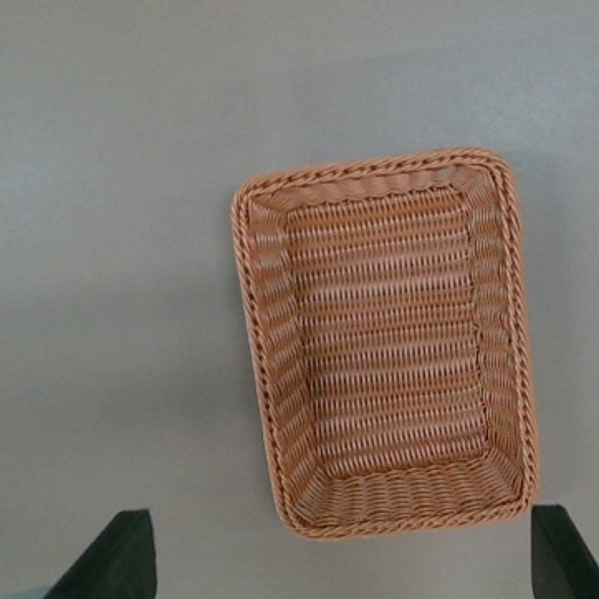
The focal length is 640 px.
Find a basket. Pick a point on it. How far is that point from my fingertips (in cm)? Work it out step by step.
Where the fingertips would meet: pixel (344, 518), depth ≈ 16.4 cm
Basket: pixel (379, 265), depth ≈ 60.4 cm
Forward = object depth - fingertip depth = 60.4 - 16.4 = 44.0 cm
Right of the fingertips ≈ 0.5 cm
Down from the fingertips ≈ -7.9 cm
Straight-line distance = √(forward² + right² + down²) = √(44.0² + 0.5² + (-7.9)²) = 44.7 cm
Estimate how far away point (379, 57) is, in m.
0.58
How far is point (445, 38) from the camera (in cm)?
57.2
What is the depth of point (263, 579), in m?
0.66
